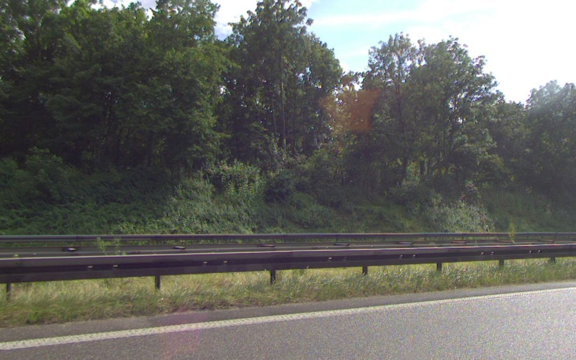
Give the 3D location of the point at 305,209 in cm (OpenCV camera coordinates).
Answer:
(128, 213, 3753)

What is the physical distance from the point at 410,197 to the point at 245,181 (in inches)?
634

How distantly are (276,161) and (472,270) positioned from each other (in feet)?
102

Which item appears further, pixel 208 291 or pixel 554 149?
pixel 554 149

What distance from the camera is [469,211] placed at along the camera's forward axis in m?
48.1

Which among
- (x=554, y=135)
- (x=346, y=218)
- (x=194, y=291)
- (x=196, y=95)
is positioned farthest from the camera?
(x=554, y=135)

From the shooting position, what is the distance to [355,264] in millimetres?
10086

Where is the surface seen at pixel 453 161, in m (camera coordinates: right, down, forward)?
(17.10, -1.79, 53.00)

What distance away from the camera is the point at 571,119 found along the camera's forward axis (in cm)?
5568

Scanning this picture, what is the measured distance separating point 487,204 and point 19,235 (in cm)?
4265

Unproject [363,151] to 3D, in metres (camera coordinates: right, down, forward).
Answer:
(6.60, -2.39, 44.86)

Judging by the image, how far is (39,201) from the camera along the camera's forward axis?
29.6m

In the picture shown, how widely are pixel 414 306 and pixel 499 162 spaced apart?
2018 inches

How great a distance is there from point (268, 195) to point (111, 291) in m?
32.0

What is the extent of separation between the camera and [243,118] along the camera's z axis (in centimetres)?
5227

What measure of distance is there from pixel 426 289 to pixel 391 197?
36610mm

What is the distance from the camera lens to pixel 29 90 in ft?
127

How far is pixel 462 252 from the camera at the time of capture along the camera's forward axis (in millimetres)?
10677

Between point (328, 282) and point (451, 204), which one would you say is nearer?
point (328, 282)

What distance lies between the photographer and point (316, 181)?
137ft

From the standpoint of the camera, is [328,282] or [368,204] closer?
[328,282]

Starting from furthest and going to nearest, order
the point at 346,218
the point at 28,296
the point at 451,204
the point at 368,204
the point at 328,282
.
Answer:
the point at 451,204
the point at 368,204
the point at 346,218
the point at 328,282
the point at 28,296

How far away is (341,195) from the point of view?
4084 centimetres
